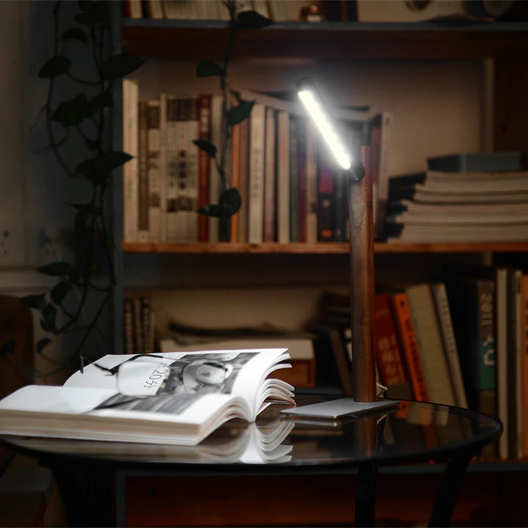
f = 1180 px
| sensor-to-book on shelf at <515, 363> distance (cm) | 181 |
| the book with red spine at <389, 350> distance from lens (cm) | 180 |
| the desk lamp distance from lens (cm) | 133 |
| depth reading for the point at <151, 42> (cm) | 188 |
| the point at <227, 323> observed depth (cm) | 201 |
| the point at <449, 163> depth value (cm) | 187 |
